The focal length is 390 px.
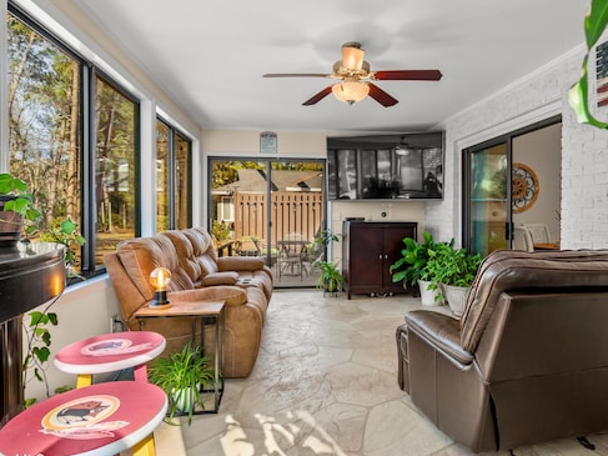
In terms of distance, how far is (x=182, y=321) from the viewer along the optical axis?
271 cm

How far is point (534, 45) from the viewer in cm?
273

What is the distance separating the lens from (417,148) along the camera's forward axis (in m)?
5.21

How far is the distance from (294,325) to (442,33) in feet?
9.54

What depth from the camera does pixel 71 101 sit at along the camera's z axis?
107 inches

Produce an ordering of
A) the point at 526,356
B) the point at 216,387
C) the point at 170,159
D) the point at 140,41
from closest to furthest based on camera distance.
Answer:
the point at 526,356, the point at 216,387, the point at 140,41, the point at 170,159

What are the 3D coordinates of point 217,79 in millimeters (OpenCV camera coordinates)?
(-790, -1381, 3607)

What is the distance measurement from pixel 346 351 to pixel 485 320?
184cm

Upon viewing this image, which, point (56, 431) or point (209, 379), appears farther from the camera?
point (209, 379)

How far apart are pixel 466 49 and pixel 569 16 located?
0.68m

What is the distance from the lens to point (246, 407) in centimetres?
237

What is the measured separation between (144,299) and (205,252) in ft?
5.66

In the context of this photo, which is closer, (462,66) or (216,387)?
(216,387)

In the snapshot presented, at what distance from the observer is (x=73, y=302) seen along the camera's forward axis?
2.41 m

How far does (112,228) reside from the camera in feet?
10.8

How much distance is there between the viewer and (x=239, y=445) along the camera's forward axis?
202cm

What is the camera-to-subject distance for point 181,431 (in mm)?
2148

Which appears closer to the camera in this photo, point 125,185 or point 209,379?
point 209,379

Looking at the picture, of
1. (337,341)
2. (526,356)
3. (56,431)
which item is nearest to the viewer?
(56,431)

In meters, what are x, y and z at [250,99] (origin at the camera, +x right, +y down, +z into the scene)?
(-0.57, -1.39, 4.18)

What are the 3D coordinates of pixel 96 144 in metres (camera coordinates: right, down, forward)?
(-1.53, -0.63, 2.97)

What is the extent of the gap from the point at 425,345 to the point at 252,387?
1245 millimetres

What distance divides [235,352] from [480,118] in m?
3.54
